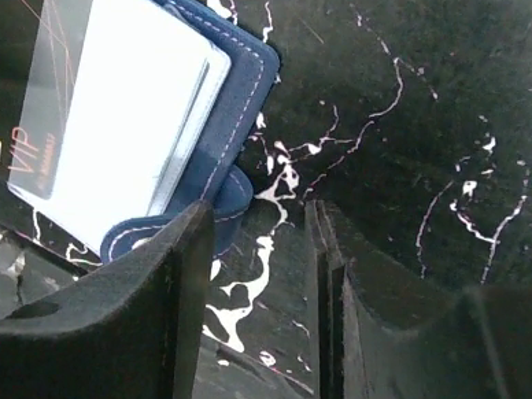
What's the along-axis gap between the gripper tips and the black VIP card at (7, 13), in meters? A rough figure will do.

0.05

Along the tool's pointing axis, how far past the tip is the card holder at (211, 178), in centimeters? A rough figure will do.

2

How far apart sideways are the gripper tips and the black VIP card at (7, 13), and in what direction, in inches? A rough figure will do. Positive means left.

3

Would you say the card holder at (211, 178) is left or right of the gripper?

left

